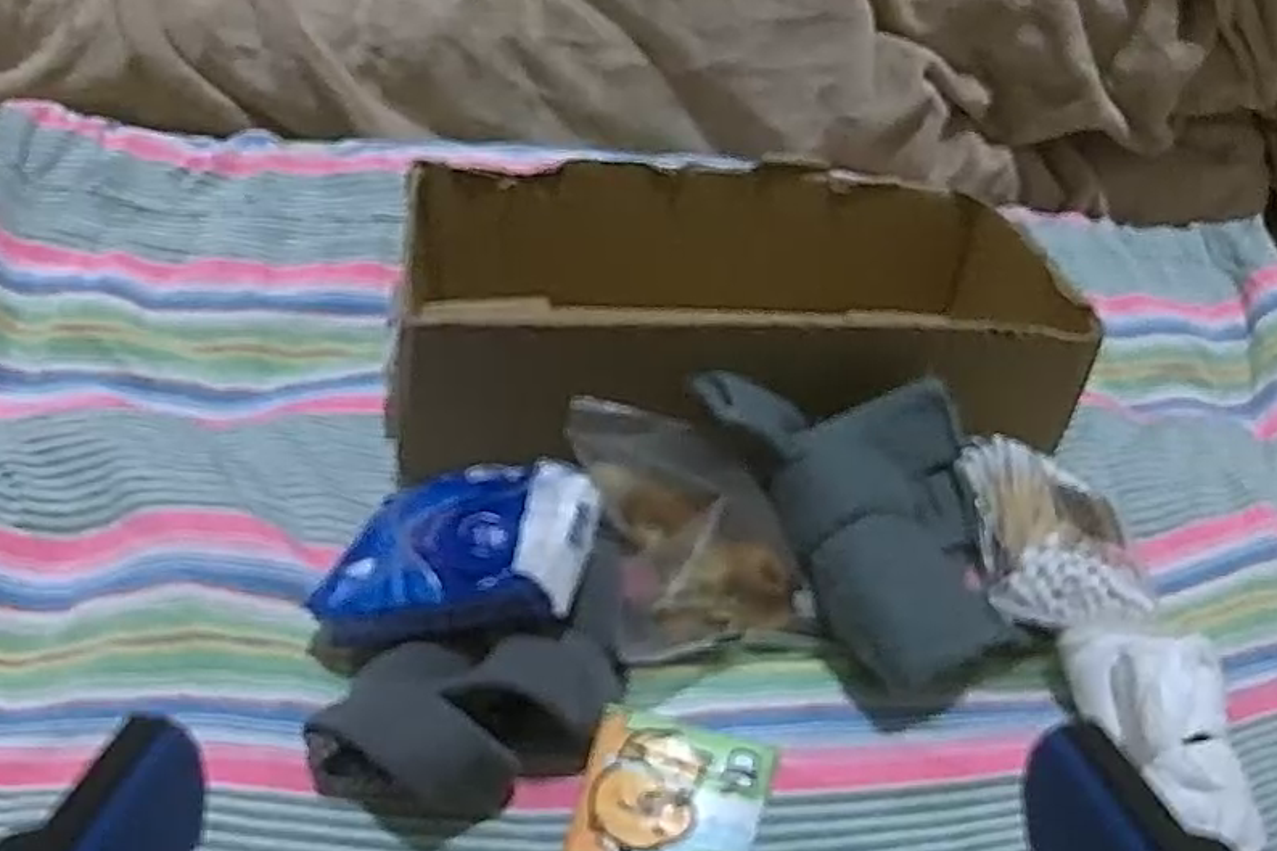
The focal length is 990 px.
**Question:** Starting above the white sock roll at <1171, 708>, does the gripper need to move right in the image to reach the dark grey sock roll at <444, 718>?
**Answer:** no

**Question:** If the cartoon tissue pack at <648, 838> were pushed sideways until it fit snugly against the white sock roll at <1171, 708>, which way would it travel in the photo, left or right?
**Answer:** right

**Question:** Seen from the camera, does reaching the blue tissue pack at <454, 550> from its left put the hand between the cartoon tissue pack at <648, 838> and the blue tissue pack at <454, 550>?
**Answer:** no

